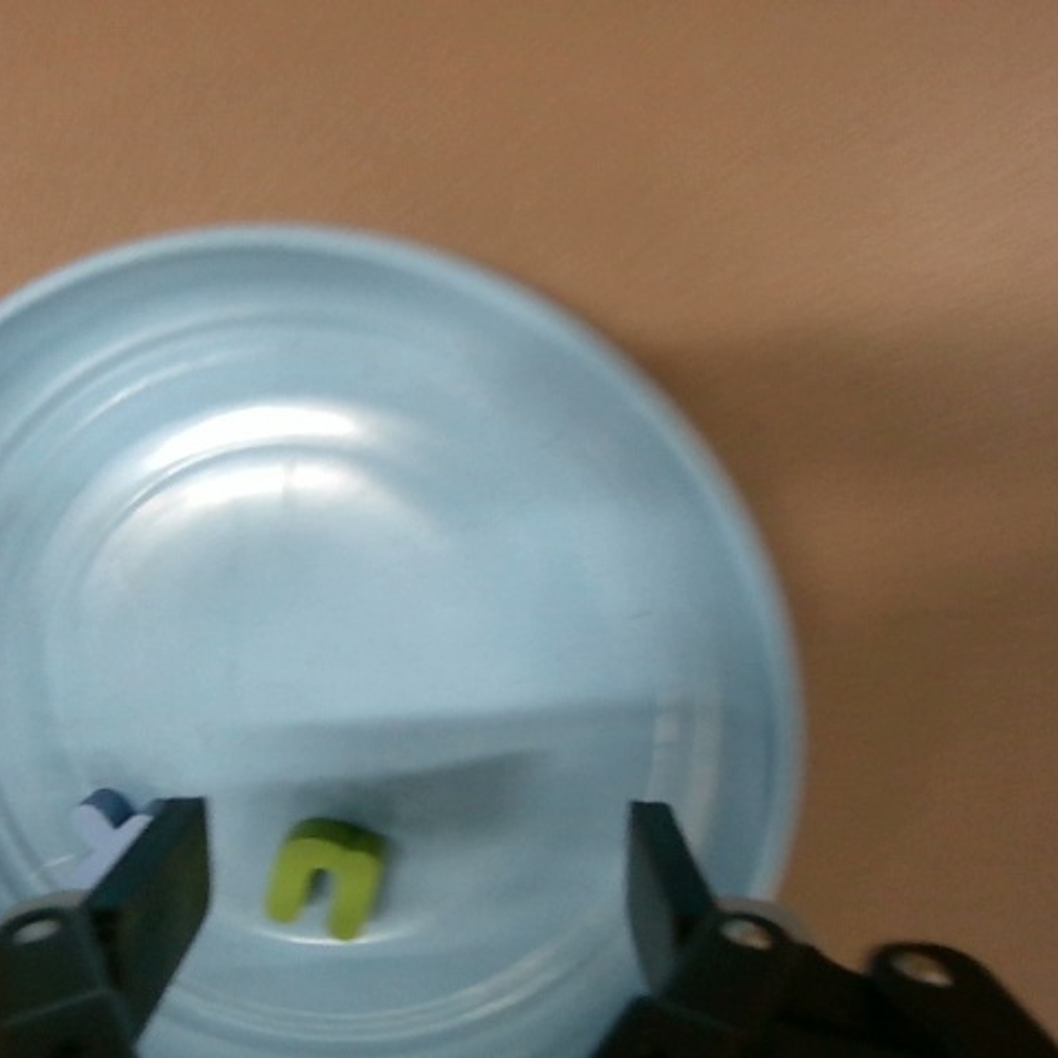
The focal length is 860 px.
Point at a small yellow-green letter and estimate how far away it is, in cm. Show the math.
Position in the image: (333, 865)
Edges: (276, 860), (377, 891)
Size in the image = √((377 - 276)² + (891 - 860)²) = 106 px
Real size ≈ 2.3 cm
Depth = focal length × real size / size in the image = 860 × 2.3 / 106 = 18.7 cm
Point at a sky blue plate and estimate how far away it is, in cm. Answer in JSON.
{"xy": [89, 554], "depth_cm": 18.5}
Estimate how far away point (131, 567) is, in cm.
18.6
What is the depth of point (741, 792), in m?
0.168
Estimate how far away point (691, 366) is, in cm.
17.3
